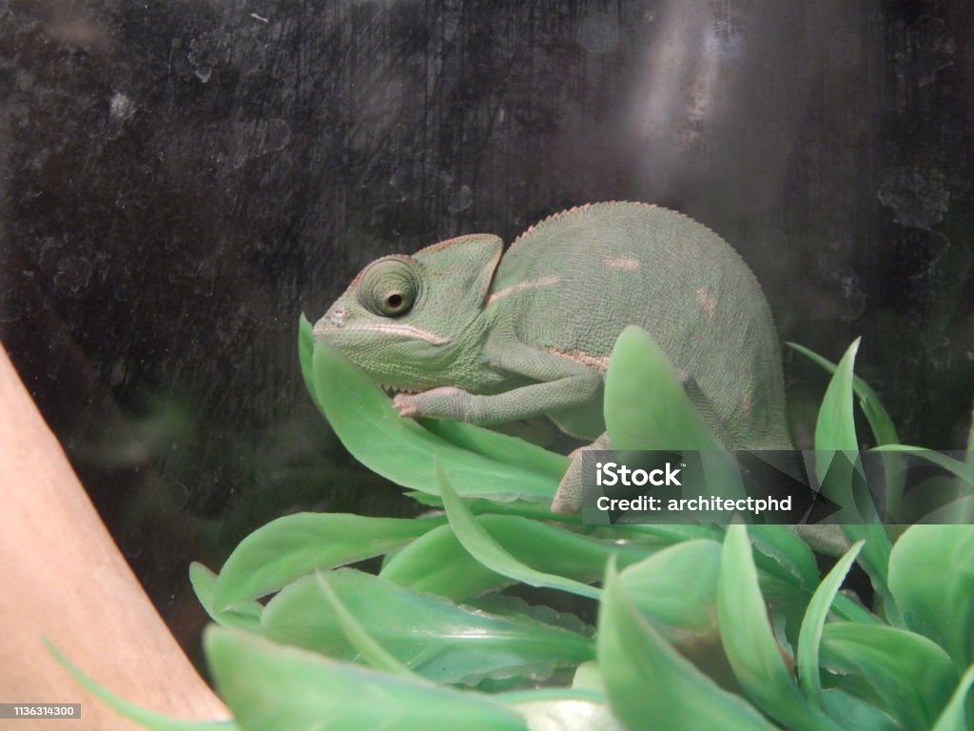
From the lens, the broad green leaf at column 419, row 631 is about 9.5 inches away.
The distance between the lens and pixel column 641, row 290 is 12.7 inches.
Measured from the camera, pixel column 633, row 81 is 13.9 inches away.
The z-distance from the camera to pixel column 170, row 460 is 14.2 inches.
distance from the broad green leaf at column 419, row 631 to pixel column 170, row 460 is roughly 6.1 inches
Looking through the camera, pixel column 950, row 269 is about 14.0 inches away.
